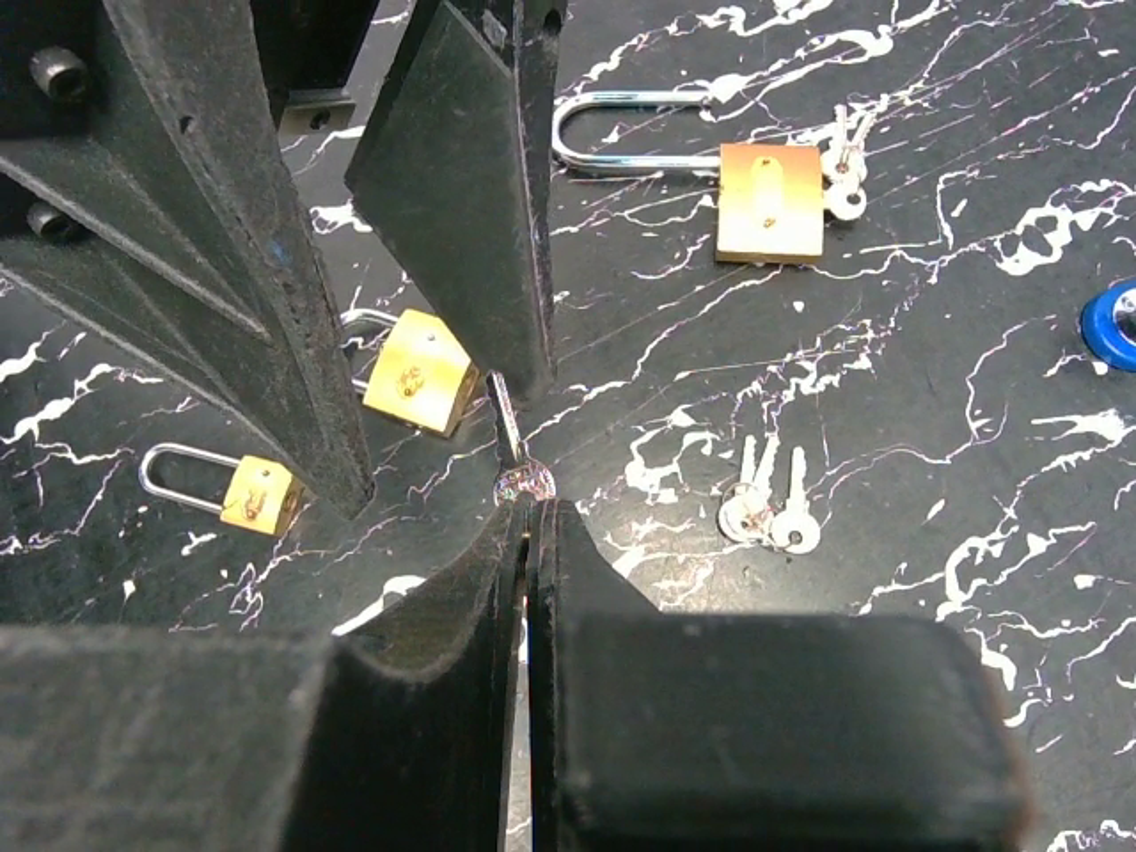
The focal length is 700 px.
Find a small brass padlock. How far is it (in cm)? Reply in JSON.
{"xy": [771, 199], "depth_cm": 30.4}
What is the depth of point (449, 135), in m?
0.151
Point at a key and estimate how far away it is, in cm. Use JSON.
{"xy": [794, 531], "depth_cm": 28.0}
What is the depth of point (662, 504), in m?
0.288
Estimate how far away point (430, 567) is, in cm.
28.9
